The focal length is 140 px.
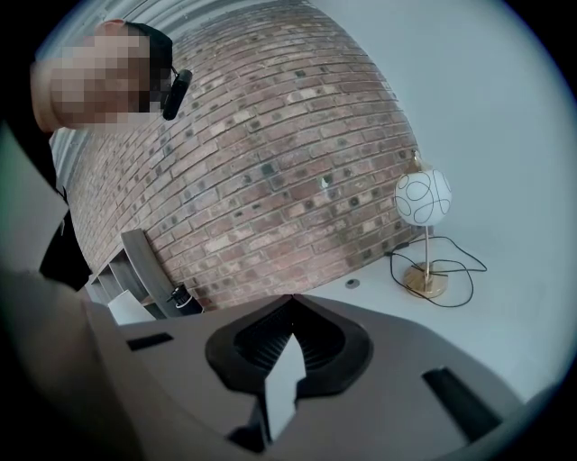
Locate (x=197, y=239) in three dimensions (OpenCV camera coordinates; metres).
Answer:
(-0.393, 0.050, 0.507)

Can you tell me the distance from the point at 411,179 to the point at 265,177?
1.415 ft

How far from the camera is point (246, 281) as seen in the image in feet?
1.818

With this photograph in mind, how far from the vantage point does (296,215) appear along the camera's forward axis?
50.6 cm

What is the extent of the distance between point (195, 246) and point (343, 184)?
65.6 cm

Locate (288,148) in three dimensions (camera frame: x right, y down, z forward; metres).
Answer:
(-0.010, -0.290, 0.453)

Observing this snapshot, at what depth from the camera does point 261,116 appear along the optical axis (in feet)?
1.382

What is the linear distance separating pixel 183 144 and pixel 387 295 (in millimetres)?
954

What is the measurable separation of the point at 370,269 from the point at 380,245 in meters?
0.117

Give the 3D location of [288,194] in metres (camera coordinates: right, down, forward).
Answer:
(-0.010, -0.121, 0.489)

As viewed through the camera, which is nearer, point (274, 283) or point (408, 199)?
point (408, 199)

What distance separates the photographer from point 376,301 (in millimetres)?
377

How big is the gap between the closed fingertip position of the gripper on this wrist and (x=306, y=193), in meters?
0.429

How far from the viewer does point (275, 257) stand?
0.537 m

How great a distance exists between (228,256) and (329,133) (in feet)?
2.051

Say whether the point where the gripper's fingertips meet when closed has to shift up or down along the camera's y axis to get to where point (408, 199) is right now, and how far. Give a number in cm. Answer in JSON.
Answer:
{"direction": "up", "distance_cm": 11.2}

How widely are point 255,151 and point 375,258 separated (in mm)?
671

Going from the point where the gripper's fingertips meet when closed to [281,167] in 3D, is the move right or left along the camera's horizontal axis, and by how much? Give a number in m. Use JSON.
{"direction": "left", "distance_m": 0.029}

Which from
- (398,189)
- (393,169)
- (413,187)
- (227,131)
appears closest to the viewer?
(413,187)

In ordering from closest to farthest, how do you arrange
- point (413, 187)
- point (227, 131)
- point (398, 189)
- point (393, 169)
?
point (413, 187), point (398, 189), point (227, 131), point (393, 169)

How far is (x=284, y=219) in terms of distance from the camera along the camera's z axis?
506 millimetres

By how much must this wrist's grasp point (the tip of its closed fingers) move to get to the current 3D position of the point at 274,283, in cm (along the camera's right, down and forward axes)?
(-6.7, 18.4, 45.4)

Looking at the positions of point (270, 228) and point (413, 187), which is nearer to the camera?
point (413, 187)

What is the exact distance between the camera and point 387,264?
1.660ft

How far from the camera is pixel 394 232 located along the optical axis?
0.540m

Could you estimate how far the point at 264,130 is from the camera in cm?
43.4

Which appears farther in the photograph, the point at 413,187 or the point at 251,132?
the point at 251,132
